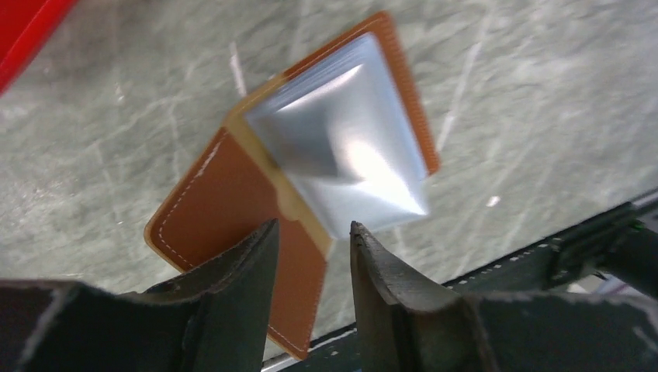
(1) How far from the camera would you say the spot at [223, 18] is in inches?
Solution: 5.4 inches.
(2) Is the spot at [268, 157] located more distant from the camera compared to the spot at [639, 211]? (yes/no)
Solution: No.
(3) What depth does the camera see the spot at [298, 140] at in inches?
Solution: 6.4 inches.
(4) I want to know how far the spot at [625, 112] is from the camera. Use inches.
Solution: 11.0 inches.
(5) Find the real distance, not the image one, between the spot at [298, 140] and the spot at [656, 181]. Use inches.
Solution: 16.8 inches.
(6) which is nearer, the spot at [136, 228] or the spot at [656, 181]
Solution: The spot at [136, 228].
